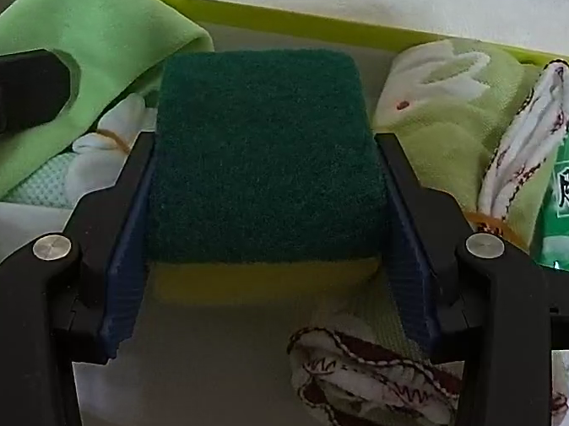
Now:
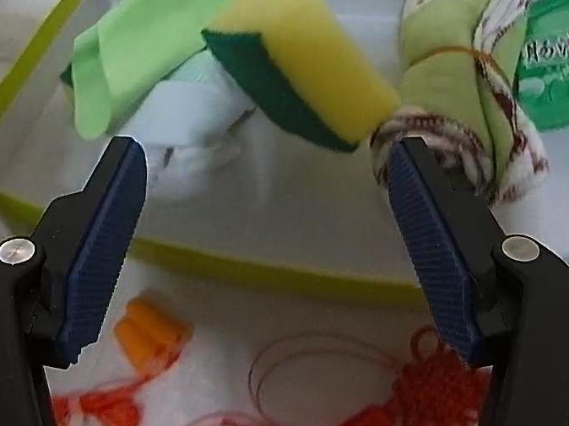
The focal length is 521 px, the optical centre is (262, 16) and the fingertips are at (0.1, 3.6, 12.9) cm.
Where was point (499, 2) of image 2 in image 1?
[526, 120]
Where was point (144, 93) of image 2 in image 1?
out of view
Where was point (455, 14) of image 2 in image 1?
[457, 135]
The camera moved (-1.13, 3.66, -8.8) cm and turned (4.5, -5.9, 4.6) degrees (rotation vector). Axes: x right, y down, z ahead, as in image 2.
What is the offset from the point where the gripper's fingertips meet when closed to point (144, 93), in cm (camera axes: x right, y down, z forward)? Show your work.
Match in image 1: out of view, so can't triangulate
Depth by eye ~ 18.7 cm
Right of the camera ~ -4.4 cm
Down from the camera ~ 2.8 cm
From the fingertips = (right, down, depth) - fingertips = (-4.4, 2.8, 18.7) - (0.1, 3.6, 12.9) = (-4.5, -0.8, 5.8) cm
Between the fingers? no
